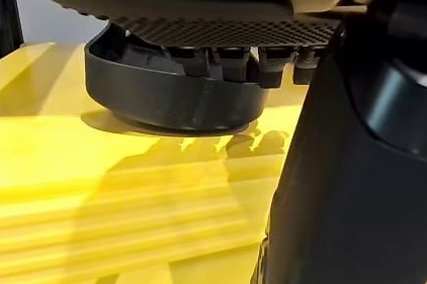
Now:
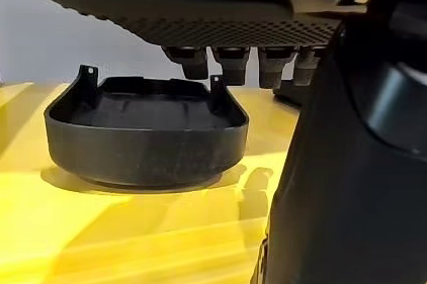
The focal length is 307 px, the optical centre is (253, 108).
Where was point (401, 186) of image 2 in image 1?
on the gripper
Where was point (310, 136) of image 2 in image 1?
on the gripper
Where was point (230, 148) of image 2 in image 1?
[257, 90]
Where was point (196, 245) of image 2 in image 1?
[230, 170]
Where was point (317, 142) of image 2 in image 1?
on the gripper
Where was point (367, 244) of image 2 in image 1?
on the gripper
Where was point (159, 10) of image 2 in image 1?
on the gripper
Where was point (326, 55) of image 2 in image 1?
on the gripper
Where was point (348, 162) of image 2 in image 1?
on the gripper
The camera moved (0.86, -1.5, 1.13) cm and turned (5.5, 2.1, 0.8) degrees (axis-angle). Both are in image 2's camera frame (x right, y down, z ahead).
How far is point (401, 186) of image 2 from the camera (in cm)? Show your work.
In image 1: it moves with the camera, so can't triangulate
Depth by eye ≈ 5.8 cm
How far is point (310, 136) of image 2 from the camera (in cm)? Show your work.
In image 1: it moves with the camera, so can't triangulate
Depth by eye ≈ 7.2 cm
